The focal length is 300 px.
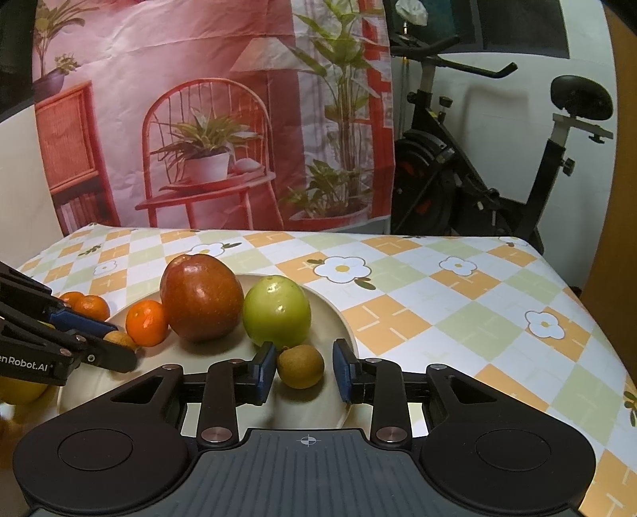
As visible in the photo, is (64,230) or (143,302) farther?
(64,230)

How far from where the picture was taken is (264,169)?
922 mm

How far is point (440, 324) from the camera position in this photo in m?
0.208

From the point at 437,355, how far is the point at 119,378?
22.3 centimetres

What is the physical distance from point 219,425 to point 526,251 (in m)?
0.398

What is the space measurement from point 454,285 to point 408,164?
104.4 centimetres

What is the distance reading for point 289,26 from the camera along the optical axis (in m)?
0.705

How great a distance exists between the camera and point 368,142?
1.027 m

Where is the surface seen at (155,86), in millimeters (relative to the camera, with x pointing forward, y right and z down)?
(647, -437, -558)

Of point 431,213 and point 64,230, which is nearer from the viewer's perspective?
point 64,230

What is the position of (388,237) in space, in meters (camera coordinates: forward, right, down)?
(0.363, 0.104, -0.052)

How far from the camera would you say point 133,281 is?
0.310 metres

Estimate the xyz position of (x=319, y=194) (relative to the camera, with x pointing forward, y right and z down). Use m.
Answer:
(1.052, 0.050, -0.305)

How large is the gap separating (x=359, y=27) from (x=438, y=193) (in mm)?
721

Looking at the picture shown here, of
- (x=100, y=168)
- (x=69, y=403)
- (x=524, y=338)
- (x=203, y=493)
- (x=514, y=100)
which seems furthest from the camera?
(x=514, y=100)

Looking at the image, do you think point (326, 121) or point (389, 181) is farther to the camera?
point (389, 181)

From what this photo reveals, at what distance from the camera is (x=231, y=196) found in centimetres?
91.7

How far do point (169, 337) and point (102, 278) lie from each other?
20.0 centimetres

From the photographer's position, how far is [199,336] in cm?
19.1

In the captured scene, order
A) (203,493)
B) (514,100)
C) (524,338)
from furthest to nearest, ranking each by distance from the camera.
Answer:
(514,100) → (524,338) → (203,493)

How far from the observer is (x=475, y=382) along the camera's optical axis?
75 mm

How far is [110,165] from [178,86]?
1.008ft

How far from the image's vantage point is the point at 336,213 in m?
1.116
